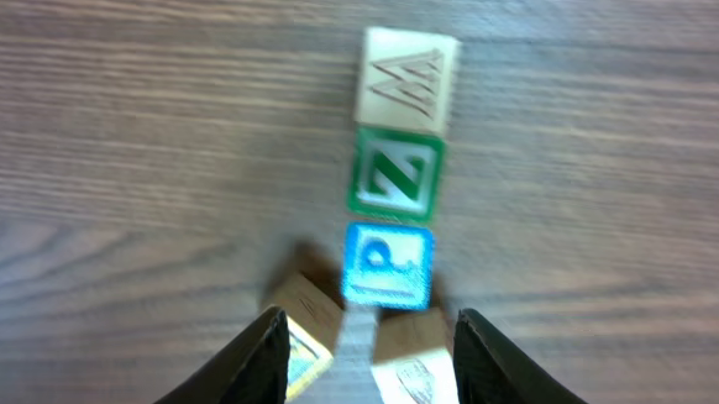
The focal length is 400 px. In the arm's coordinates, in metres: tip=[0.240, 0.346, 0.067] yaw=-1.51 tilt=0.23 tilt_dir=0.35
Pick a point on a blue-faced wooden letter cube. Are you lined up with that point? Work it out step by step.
Blue-faced wooden letter cube: pixel (388, 248)
Going straight down, the gripper lands at: (378, 256)
Error right in the image ~ 0.003 m
Error up in the image ~ 0.003 m
Image right, in the arm's axes = (cos(yaw), sin(yaw)) = (cos(-1.51), sin(-1.51)) = (0.061, -0.998)
Image up, in the arm's axes = (-sin(yaw), cos(yaw)) = (0.998, 0.061)
Move = error right * image right + error up * image up = 0.003 * (0.061, -0.998) + 0.003 * (0.998, 0.061) = (0.003, -0.003) m
Goal = tip + move = (0.240, 0.346) + (0.003, -0.003) = (0.243, 0.343) m
Length of the move = sqrt(0.003**2 + (-0.003)**2) = 0.004 m
Lined up (within 0.02 m)? 0.004 < 0.02, so yes
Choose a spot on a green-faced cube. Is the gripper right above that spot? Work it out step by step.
Green-faced cube: pixel (399, 156)
Going straight down, the gripper lands at: (378, 256)
Error right in the image ~ 0.007 m
Error up in the image ~ 0.036 m
Image right, in the arm's axes = (cos(yaw), sin(yaw)) = (cos(-1.51), sin(-1.51)) = (0.061, -0.998)
Image up, in the arm's axes = (-sin(yaw), cos(yaw)) = (0.998, 0.061)
Move = error right * image right + error up * image up = 0.007 * (0.061, -0.998) + 0.036 * (0.998, 0.061) = (0.036, -0.005) m
Goal = tip + move = (0.240, 0.346) + (0.036, -0.005) = (0.276, 0.341) m
Length of the move = sqrt(0.036**2 + (-0.005)**2) = 0.036 m
Lined up (within 0.02 m)? 0.036 >= 0.02, so no
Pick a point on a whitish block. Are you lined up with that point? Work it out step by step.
Whitish block: pixel (410, 57)
Going straight down, the gripper lands at: (378, 256)
Error right in the image ~ 0.010 m
Error up in the image ~ 0.067 m
Image right, in the arm's axes = (cos(yaw), sin(yaw)) = (cos(-1.51), sin(-1.51)) = (0.061, -0.998)
Image up, in the arm's axes = (-sin(yaw), cos(yaw)) = (0.998, 0.061)
Move = error right * image right + error up * image up = 0.010 * (0.061, -0.998) + 0.067 * (0.998, 0.061) = (0.067, -0.006) m
Goal = tip + move = (0.240, 0.346) + (0.067, -0.006) = (0.307, 0.340) m
Length of the move = sqrt(0.067**2 + (-0.006)**2) = 0.067 m
Lined up (within 0.02 m)? 0.067 >= 0.02, so no
